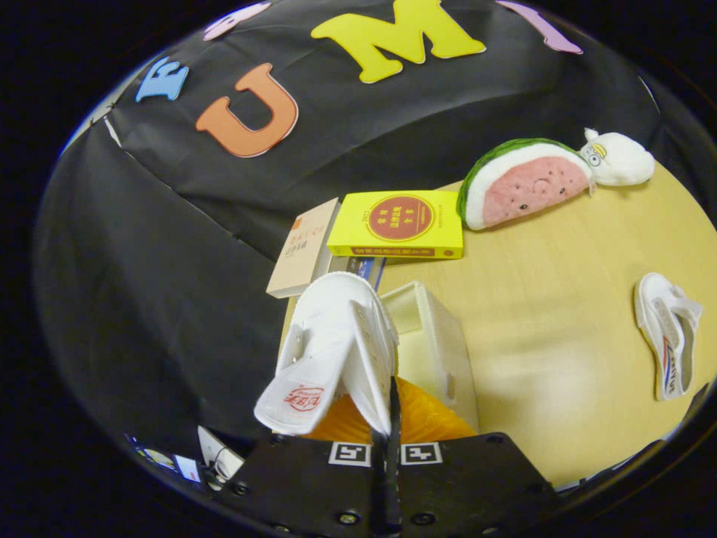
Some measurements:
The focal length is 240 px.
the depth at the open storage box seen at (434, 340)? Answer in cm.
22.4 cm

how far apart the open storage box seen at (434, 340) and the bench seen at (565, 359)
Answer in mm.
222 mm

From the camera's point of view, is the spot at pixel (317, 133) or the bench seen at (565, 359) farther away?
the spot at pixel (317, 133)

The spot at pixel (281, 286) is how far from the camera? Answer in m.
0.527 m

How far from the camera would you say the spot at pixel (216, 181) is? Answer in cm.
70.7 cm

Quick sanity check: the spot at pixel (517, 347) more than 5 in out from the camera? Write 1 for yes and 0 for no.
1

